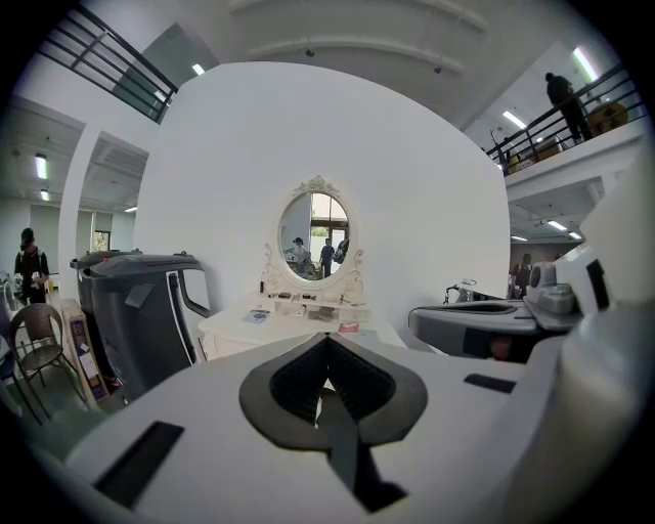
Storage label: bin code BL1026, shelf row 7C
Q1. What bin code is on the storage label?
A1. The bin code is BL1026.

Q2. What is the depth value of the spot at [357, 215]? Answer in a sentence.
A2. Relative to the camera, the spot at [357, 215] sits at a depth of 0.914 meters.

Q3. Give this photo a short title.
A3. White vanity in a bright, two-level hall

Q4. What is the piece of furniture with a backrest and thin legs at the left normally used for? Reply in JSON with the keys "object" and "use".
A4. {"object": "chair", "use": "sitting on"}

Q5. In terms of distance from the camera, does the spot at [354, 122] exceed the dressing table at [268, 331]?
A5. yes

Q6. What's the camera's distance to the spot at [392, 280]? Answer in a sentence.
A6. Along the camera's viewing axis, the spot at [392, 280] is 0.930 meters out.

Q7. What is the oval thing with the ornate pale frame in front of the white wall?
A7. It is a mirror.

